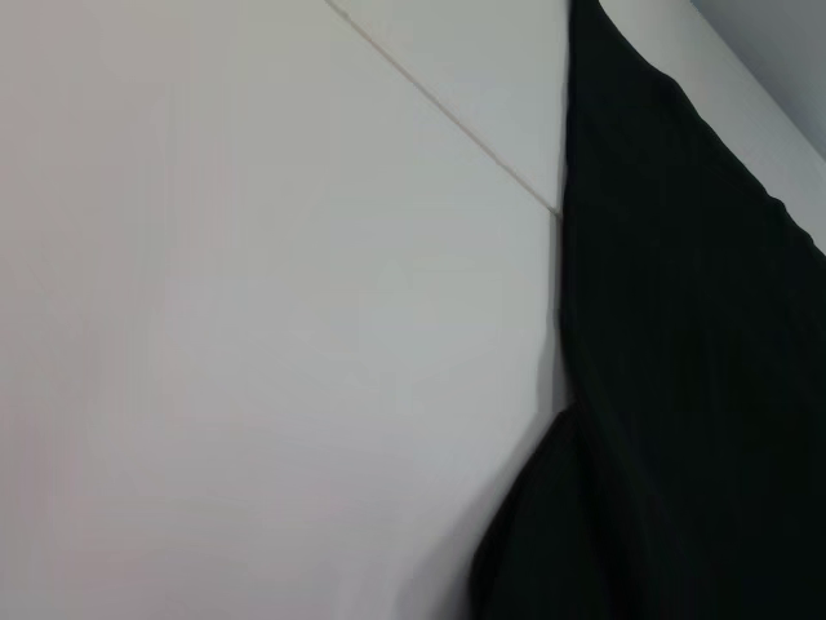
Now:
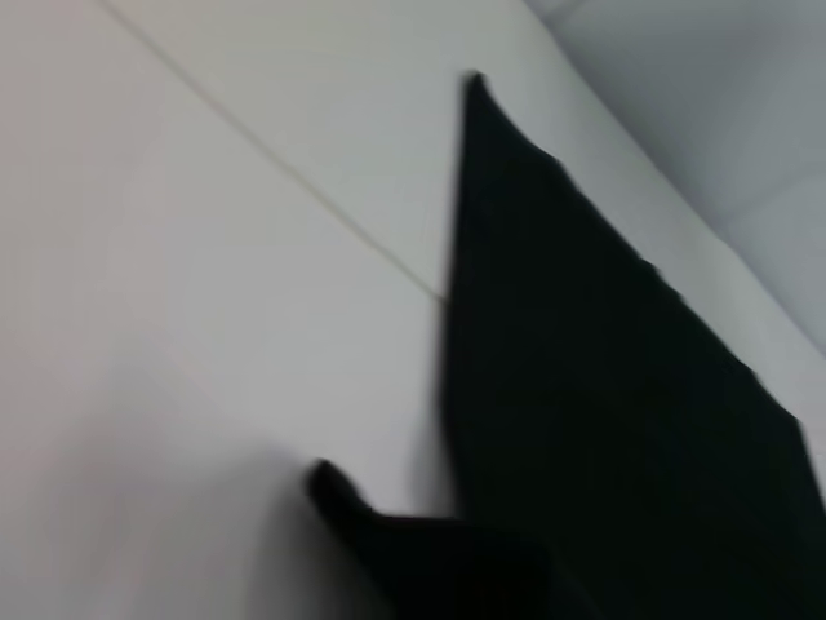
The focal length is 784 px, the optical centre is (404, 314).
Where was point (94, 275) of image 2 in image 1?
[180, 145]
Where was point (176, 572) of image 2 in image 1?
[271, 459]
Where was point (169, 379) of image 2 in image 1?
[261, 260]
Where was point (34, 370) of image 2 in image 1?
[117, 235]
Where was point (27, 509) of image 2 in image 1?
[111, 378]
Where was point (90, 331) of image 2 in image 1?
[177, 202]
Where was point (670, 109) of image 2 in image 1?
[788, 32]
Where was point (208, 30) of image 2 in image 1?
out of view
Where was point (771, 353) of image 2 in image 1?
out of view
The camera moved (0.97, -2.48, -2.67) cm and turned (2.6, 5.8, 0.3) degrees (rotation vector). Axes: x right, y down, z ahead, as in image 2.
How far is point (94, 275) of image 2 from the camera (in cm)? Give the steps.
In image 1: (180, 145)
Lens distortion: small
Without the rotation = (180, 145) rotated by (-2.6, -5.8, -0.3) degrees = (93, 178)
Parallax in y = 178 - 275 = -97 px
Pixels from centre = 178 - 314 = -136 px
Depth = (focal length * move down - pixels from centre * move ahead) / parallax = (784 * (-2.48) - (-136) * (-2.67)) / (-97) = (-1944.32 - 363.12) / (-97) = -2307.44 / (-97) = 23.8 cm
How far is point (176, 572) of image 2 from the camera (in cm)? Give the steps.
In image 1: (271, 459)
Lens distortion: small
Without the rotation = (271, 459) rotated by (-2.6, -5.8, -0.3) degrees = (187, 501)
Parallax in y = 501 - 572 = -71 px
Pixels from centre = 501 - 314 = 187 px
Depth = (focal length * move down - pixels from centre * move ahead) / parallax = (784 * (-2.48) - 187 * (-2.67)) / (-71) = (-1944.32 - (-499.29)) / (-71) = -1445.03 / (-71) = 20.4 cm
